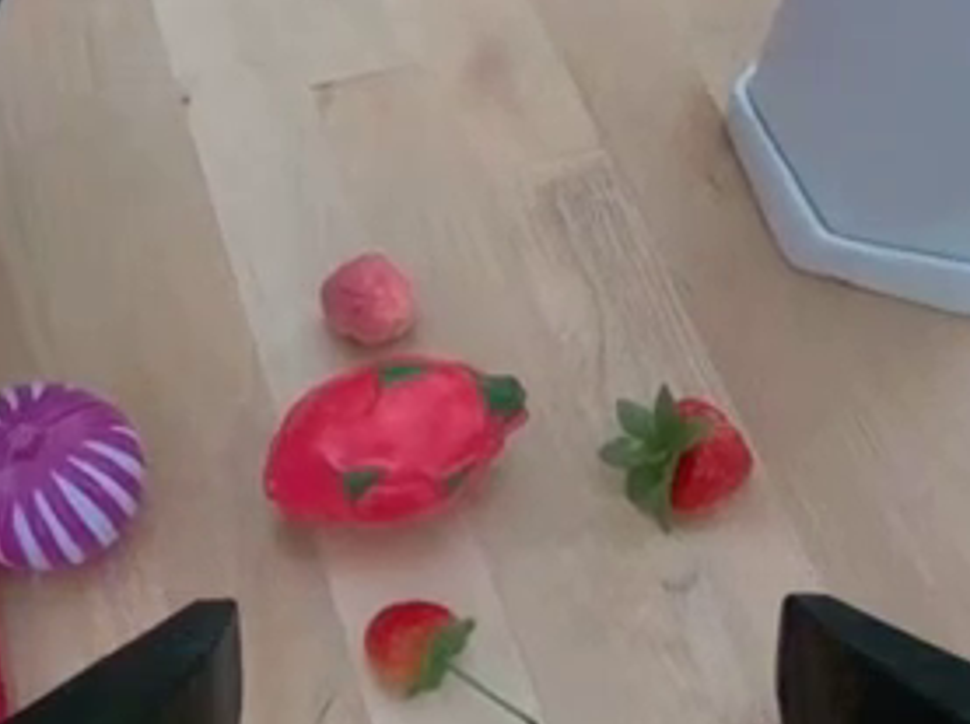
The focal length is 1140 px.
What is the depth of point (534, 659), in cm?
32.7
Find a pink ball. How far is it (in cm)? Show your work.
Position in the image: (365, 295)
Opposite edges: (320, 302), (414, 302)
Apparent size = 414 - 320 = 94 px
Actual size: about 3.0 cm
Distance = focal length * actual size / apparent size = 1140 * 3.0 / 94 = 36.4 cm
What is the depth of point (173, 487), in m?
0.35
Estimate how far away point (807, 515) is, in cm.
34.8
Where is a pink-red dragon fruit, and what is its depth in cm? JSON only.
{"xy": [393, 442], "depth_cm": 31.1}
